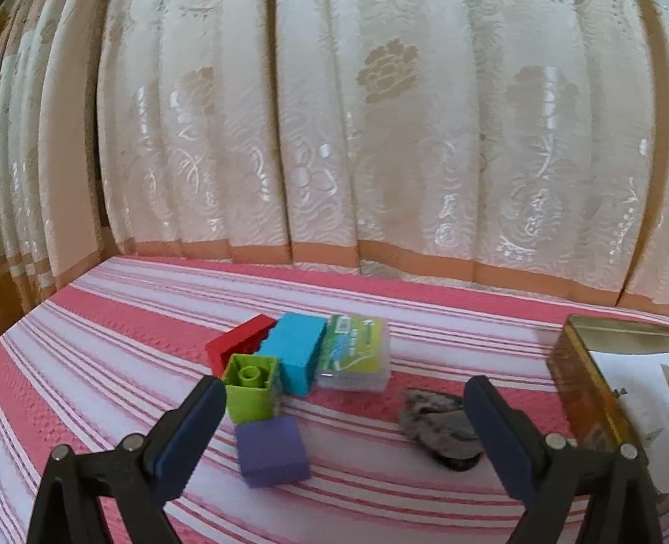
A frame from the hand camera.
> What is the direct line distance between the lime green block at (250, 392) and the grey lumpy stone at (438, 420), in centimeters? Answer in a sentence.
The distance of the lime green block at (250, 392) from the grey lumpy stone at (438, 420) is about 11.1 cm.
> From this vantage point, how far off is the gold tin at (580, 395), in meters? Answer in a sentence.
From the lens, the gold tin at (580, 395) is about 0.158 m away.
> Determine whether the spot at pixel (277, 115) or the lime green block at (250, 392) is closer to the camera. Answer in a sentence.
Of the lime green block at (250, 392) and the spot at pixel (277, 115), the one nearer the lens is the lime green block at (250, 392).
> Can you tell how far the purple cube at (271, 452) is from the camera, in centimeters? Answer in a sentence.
In this image, the depth of the purple cube at (271, 452) is roughly 14.3 cm.
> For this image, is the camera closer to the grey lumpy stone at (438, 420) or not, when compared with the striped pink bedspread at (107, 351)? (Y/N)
Y.
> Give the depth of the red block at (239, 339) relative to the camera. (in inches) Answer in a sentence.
In this image, the depth of the red block at (239, 339) is roughly 8.5 in.
